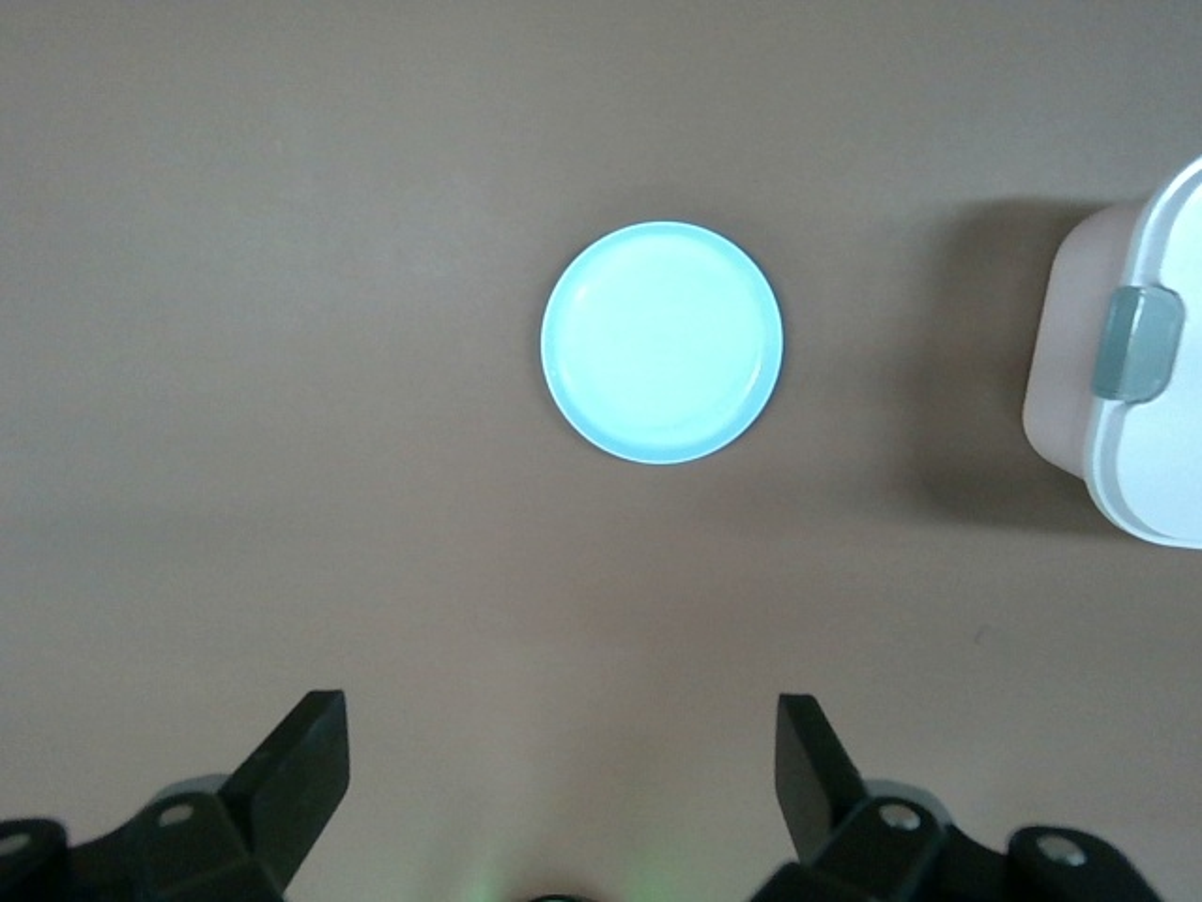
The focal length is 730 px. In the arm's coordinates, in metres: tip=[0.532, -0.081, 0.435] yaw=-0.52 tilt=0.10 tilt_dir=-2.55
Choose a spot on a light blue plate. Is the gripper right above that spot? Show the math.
Light blue plate: at (662, 324)
Going straight down, the gripper lands at: (617, 440)
Error right in the image ≈ 0.037 m
Error up in the image ≈ 0.091 m
Image right, in the arm's axes = (cos(yaw), sin(yaw)) = (cos(-0.52), sin(-0.52)) = (0.868, -0.497)
Image up, in the arm's axes = (-sin(yaw), cos(yaw)) = (0.497, 0.868)
Move = error right · image right + error up · image up = 0.037 · (0.868, -0.497) + 0.091 · (0.497, 0.868) = (0.077, 0.061) m
Goal = tip + move = (0.532, -0.081) + (0.077, 0.061) = (0.609, -0.020) m
Length of the move = √(0.077² + 0.061²) = 0.098 m
Lined up (within 0.02 m)? 0.098 ≥ 0.02, so no
